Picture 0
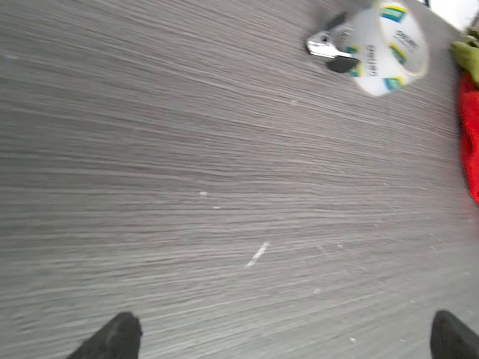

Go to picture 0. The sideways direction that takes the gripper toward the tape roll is right.
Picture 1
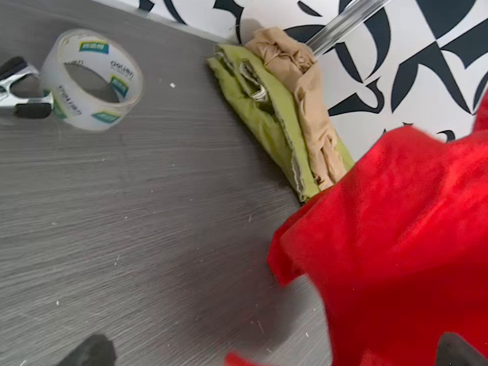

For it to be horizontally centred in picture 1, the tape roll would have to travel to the right.
